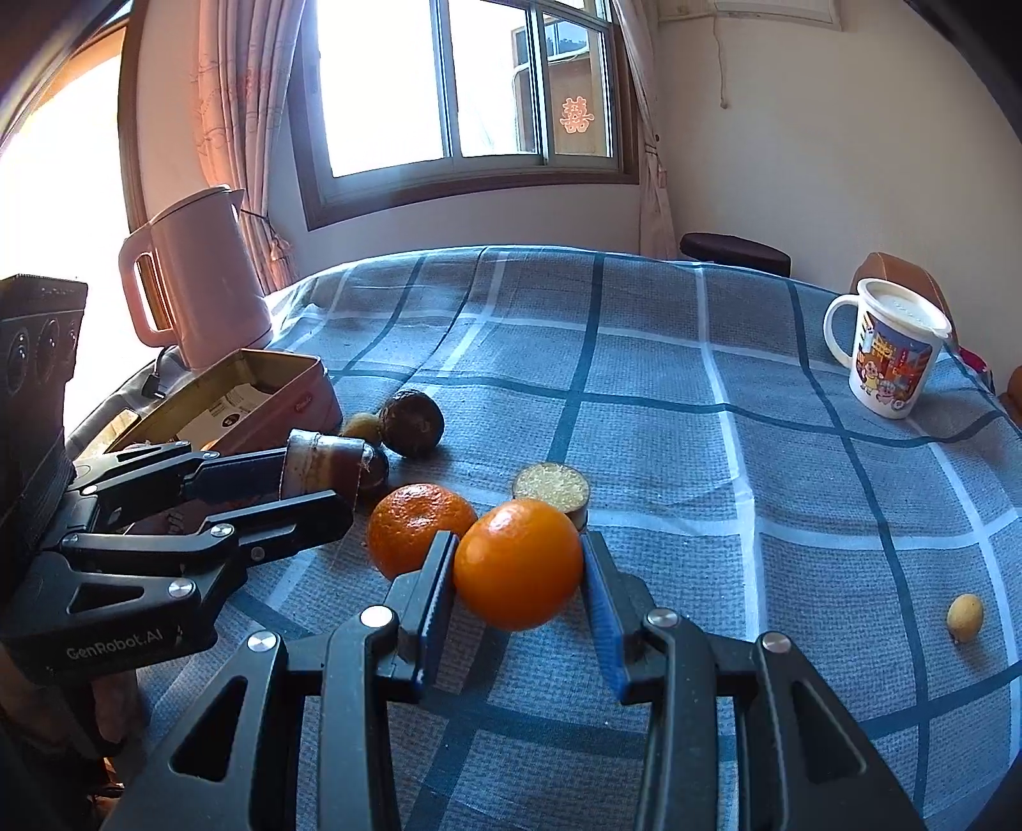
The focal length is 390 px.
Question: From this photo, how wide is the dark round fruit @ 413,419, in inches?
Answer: roughly 1.5 in

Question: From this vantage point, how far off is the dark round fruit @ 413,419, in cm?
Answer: roughly 22.3 cm

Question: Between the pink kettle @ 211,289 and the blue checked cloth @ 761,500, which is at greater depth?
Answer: the pink kettle

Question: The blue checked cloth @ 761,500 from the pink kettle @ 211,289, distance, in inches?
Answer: roughly 22.3 in

